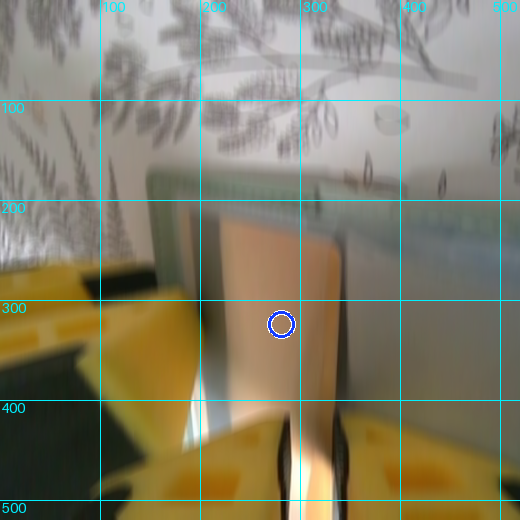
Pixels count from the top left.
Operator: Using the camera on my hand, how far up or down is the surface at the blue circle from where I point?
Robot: 1.7 cm up.
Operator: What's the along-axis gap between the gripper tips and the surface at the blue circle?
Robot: Roughly 1.7 cm.
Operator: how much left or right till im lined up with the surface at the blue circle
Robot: For the surface at the blue circle: 0.7 cm to the left.
